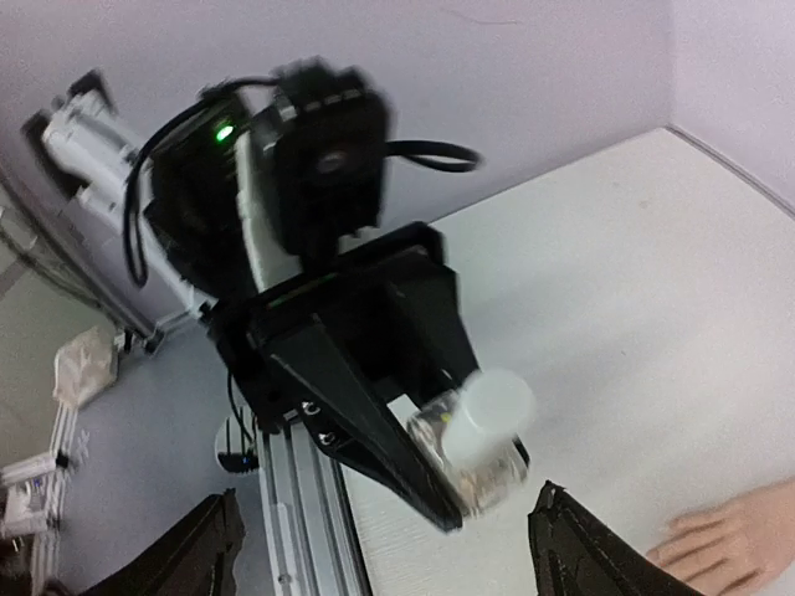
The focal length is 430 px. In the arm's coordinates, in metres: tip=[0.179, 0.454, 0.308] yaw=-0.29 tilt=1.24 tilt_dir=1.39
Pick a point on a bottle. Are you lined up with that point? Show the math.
Bottle: pixel (477, 448)
Spot straight below the gripper: (427, 535)
Error right in the image: about 0.020 m
Error up in the image: about 0.016 m
Image right, in the arm's axes = (cos(yaw), sin(yaw)) = (cos(-0.29), sin(-0.29)) = (0.958, -0.286)
Image up, in the arm's axes = (-sin(yaw), cos(yaw)) = (0.286, 0.958)
Move = error right * image right + error up * image up = 0.020 * (0.958, -0.286) + 0.016 * (0.286, 0.958) = (0.024, 0.010) m
Goal = tip + move = (0.179, 0.454) + (0.024, 0.010) = (0.203, 0.464) m
Length of the move = sqrt(0.024^2 + 0.010^2) = 0.026 m
Lined up (within 0.02 m)? 0.026 >= 0.02, so no
